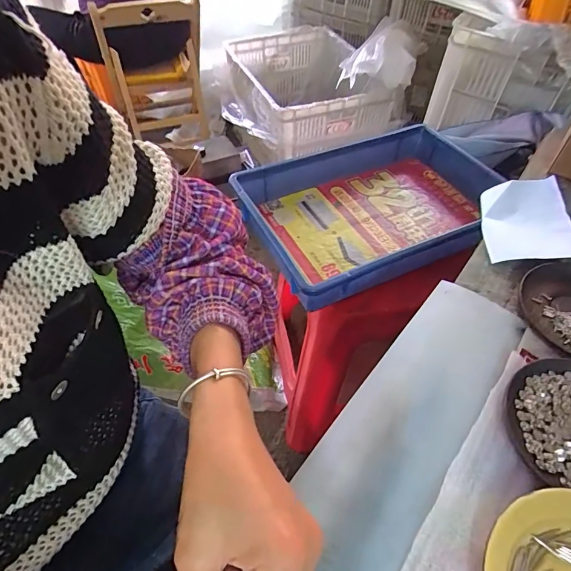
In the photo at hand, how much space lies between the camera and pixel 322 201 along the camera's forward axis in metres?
0.746

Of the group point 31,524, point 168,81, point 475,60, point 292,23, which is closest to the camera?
point 31,524

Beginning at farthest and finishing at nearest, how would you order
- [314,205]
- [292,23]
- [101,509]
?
[292,23]
[314,205]
[101,509]

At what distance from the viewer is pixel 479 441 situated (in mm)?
306

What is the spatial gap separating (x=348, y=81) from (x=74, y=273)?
150.0cm

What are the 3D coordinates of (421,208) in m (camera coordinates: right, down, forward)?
(0.255, -0.144, 0.739)

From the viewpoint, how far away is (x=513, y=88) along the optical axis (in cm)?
97.8

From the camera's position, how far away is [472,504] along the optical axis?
11.07 inches

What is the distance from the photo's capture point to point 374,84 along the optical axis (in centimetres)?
143.1

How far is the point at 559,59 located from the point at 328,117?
63.7 cm

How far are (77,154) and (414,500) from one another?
1.014ft

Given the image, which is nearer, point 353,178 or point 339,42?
point 353,178

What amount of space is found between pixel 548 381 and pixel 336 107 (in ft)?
3.929

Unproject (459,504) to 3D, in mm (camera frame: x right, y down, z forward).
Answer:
(124, 156, 279)

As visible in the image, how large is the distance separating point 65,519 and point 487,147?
912mm

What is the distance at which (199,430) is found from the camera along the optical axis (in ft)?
0.731

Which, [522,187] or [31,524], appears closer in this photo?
[31,524]

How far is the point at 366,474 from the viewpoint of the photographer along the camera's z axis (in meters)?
0.292

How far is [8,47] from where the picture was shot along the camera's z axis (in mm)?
165

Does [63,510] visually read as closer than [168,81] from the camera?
Yes

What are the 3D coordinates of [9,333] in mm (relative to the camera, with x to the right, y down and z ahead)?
(-143, 25, 204)

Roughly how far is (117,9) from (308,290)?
1212mm

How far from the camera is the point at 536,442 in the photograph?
30.2 centimetres
